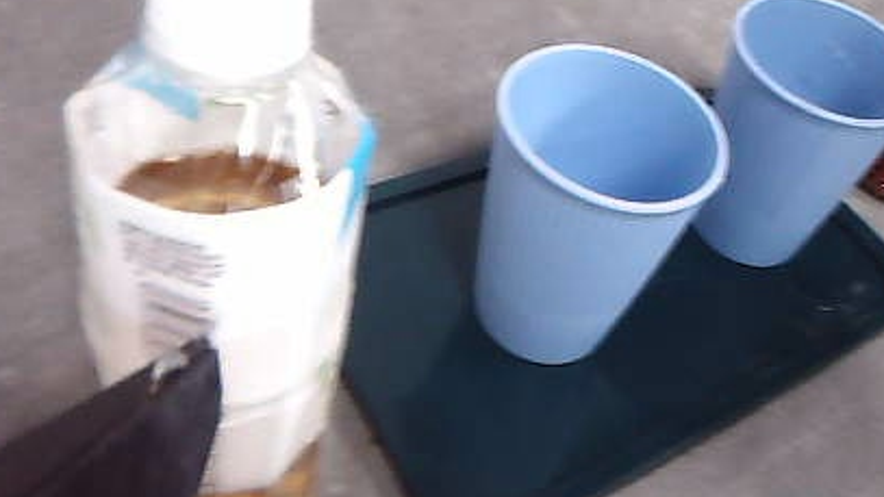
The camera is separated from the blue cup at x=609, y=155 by 39.5cm.
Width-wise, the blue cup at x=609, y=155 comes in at 7.5cm.
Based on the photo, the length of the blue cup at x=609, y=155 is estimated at 12.0cm.
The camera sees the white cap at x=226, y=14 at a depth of 18.5cm.
